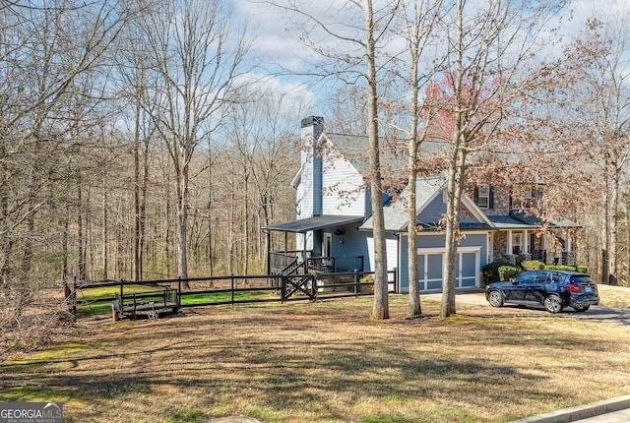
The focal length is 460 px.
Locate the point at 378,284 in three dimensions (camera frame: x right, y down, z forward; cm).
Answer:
(186, 215, 1365)

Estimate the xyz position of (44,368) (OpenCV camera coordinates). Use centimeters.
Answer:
(-503, 292, 865)

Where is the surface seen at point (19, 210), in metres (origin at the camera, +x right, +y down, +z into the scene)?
(-5.35, -0.03, 8.41)

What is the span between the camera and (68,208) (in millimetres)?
9508

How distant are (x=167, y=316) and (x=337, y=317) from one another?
5388mm

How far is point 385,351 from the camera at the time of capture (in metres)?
9.71

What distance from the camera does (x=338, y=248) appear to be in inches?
1019

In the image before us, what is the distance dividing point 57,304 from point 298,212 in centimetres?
1990

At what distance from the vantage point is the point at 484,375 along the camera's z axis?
26.7 ft

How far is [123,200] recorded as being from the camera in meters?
33.0

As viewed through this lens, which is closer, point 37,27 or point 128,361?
point 37,27

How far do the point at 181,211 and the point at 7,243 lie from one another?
1588 centimetres

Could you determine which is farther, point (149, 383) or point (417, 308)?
point (417, 308)

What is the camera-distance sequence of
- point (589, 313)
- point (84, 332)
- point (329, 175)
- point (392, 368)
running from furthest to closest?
point (329, 175)
point (589, 313)
point (84, 332)
point (392, 368)

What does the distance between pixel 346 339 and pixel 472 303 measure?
980 cm

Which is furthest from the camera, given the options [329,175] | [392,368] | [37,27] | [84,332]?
[329,175]

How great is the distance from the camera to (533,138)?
44.5 ft

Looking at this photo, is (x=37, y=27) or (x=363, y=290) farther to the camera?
(x=363, y=290)

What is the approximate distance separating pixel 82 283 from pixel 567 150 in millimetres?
13983

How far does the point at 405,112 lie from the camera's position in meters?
14.9

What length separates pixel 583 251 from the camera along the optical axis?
40438 mm

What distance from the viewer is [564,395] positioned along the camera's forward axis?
7.16m

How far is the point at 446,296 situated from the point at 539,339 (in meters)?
3.25
